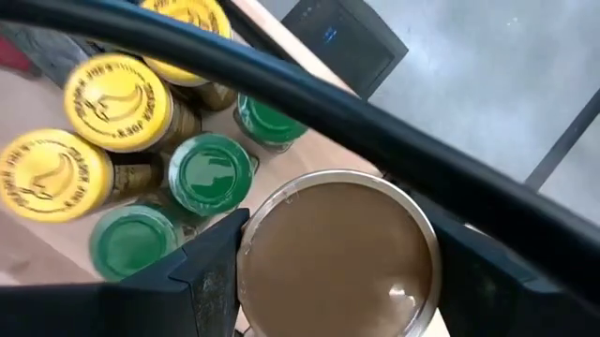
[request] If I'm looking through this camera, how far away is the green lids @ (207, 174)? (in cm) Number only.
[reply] 16.3
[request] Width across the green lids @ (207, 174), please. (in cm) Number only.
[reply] 4.4
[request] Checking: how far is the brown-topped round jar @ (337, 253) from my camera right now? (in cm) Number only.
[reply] 8.8
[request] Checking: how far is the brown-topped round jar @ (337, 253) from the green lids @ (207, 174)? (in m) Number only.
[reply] 0.100
